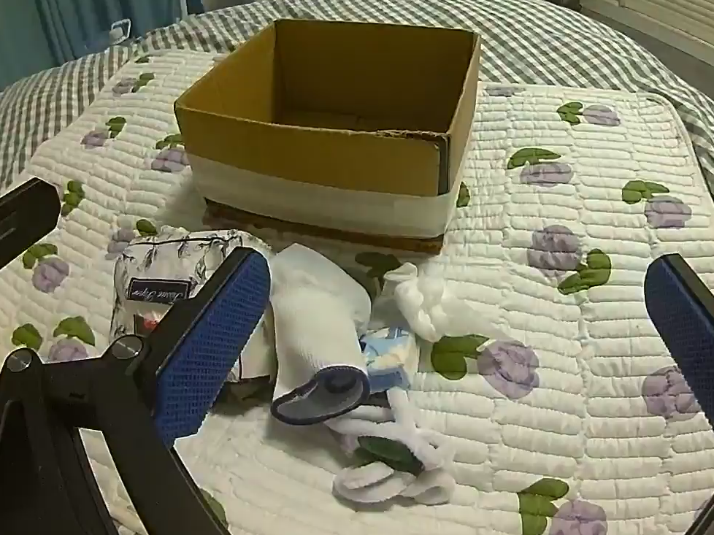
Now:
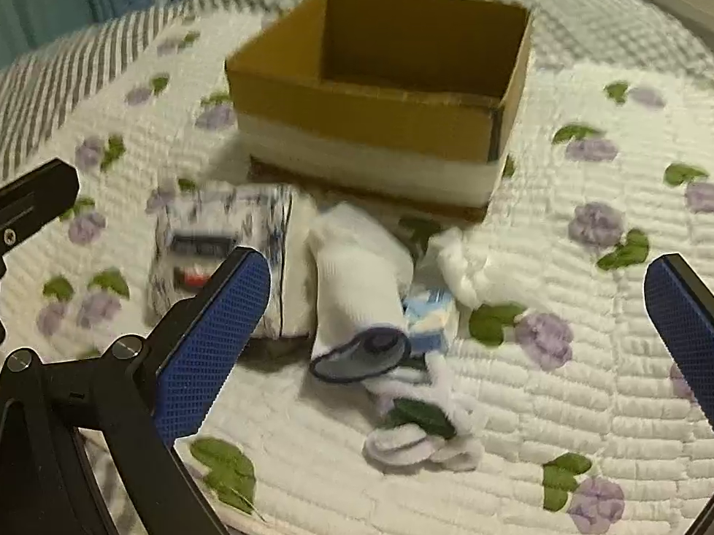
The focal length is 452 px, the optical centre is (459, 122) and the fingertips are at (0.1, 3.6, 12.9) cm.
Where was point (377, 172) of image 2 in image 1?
[330, 210]
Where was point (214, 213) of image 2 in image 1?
[168, 259]
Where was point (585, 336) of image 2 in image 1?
[551, 362]
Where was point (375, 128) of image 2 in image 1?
[324, 166]
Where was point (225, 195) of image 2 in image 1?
[179, 241]
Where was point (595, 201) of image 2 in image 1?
[553, 225]
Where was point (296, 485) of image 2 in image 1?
[268, 528]
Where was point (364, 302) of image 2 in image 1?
[321, 343]
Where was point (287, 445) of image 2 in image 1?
[256, 489]
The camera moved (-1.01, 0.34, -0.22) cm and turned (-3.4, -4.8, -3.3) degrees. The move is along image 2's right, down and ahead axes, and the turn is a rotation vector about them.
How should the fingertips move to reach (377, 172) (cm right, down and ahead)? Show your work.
In image 1: (330, 210)
Lens distortion: too large to triangulate
Depth ~ 33.0 cm
Right of the camera = (x - centre x) * depth / focal length = (377 - 459) * 33.0 / 452 = -6.0 cm
Down from the camera = (y - centre y) * depth / focal length = (172 - 122) * 33.0 / 452 = 3.7 cm
From the fingertips = (right, down, depth) - fingertips = (-6.0, 3.7, 33.0) - (0.1, 3.6, 12.9) = (-6.1, 0.1, 20.1) cm
Would the fingertips close on that exact spot? no
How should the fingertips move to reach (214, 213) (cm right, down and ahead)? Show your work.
In image 1: (168, 259)
Lens distortion: too large to triangulate
Depth ~ 23.6 cm
Right of the camera ~ -14.5 cm
Down from the camera ~ 5.4 cm
From the fingertips = (right, down, depth) - fingertips = (-14.5, 5.4, 23.6) - (0.1, 3.6, 12.9) = (-14.6, 1.8, 10.7) cm
Would the fingertips close on that exact spot? no
